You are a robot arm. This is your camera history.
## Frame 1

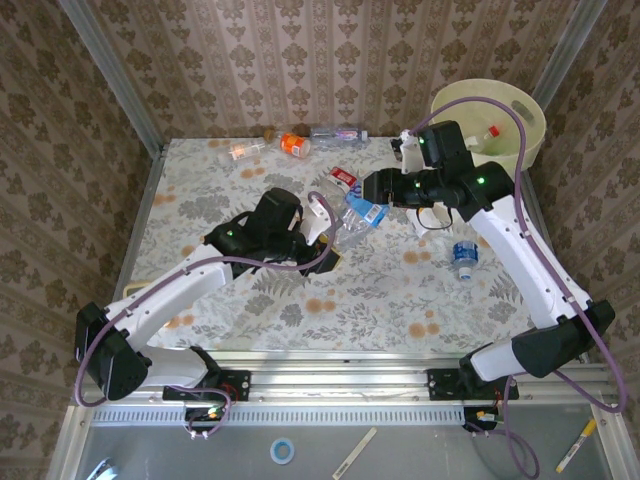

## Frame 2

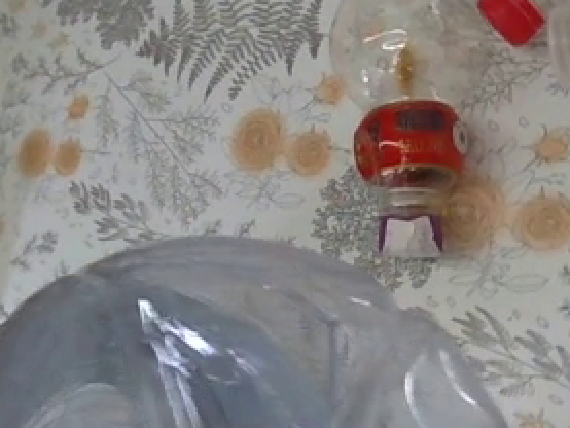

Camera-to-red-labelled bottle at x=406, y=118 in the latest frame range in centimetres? I'd say 39.1 centimetres.
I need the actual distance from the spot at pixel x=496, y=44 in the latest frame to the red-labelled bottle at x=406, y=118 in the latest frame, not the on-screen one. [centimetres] roughly 7.9 centimetres
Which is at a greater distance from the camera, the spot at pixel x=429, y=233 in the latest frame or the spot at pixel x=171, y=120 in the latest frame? The spot at pixel x=171, y=120 in the latest frame, by depth.
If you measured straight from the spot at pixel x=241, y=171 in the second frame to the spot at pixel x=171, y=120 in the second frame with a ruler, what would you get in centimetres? About 7.6 centimetres apart.
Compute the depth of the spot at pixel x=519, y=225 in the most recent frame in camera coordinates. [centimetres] It's about 40.4 centimetres away.
